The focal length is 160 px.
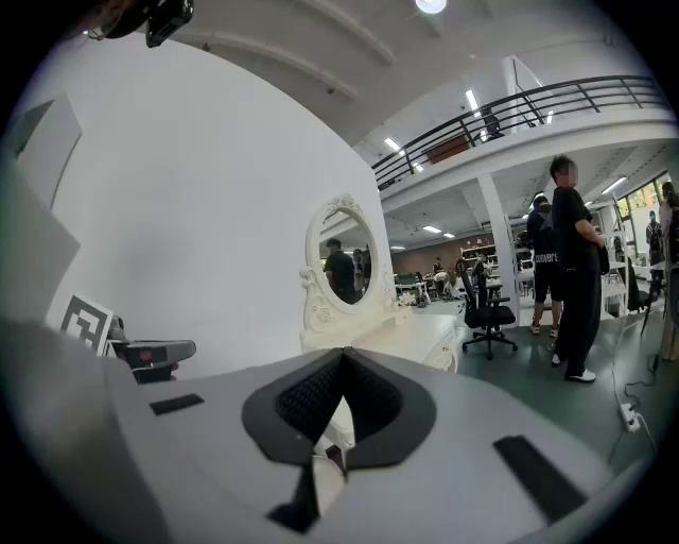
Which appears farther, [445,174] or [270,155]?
[445,174]

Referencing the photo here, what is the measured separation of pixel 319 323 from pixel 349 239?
0.530 m

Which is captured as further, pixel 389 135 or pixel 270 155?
pixel 389 135

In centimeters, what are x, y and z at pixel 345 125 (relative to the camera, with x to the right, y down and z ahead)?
(4.8, -349.7, 310.7)

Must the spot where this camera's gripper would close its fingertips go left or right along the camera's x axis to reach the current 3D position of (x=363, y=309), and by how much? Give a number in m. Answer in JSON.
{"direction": "right", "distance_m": 0.125}

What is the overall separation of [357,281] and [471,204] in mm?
3832

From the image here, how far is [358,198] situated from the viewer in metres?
1.087

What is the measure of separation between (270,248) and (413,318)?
3.280 ft

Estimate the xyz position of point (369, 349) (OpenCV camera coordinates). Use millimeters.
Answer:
(124, 369, 702)

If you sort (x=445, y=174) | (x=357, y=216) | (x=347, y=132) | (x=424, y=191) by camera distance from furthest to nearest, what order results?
(x=347, y=132) > (x=424, y=191) > (x=445, y=174) > (x=357, y=216)

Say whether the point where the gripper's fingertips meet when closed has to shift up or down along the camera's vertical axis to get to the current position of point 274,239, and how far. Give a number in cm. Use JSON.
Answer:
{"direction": "up", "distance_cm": 18.9}

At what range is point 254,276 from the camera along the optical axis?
0.600 m

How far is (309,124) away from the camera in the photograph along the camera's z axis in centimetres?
86.9

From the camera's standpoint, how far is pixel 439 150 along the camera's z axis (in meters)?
2.324

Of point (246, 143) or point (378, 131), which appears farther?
point (378, 131)

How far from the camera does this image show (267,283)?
635 millimetres

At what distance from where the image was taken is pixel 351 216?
996mm

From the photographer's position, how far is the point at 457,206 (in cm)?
314.5

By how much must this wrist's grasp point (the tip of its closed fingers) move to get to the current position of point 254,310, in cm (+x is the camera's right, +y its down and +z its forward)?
(-35.1, 10.9, 47.8)

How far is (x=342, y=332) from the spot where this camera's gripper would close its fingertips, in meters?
0.666

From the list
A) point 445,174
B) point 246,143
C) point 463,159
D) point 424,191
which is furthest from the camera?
point 424,191

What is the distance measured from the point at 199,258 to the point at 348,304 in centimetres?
70.6

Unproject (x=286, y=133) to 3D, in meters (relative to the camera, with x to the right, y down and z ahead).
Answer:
(-0.334, -0.813, 0.751)

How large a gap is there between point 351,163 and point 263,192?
0.782m

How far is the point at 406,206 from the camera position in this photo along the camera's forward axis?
3.103 meters

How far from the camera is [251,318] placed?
0.575m

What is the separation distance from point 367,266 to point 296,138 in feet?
3.061
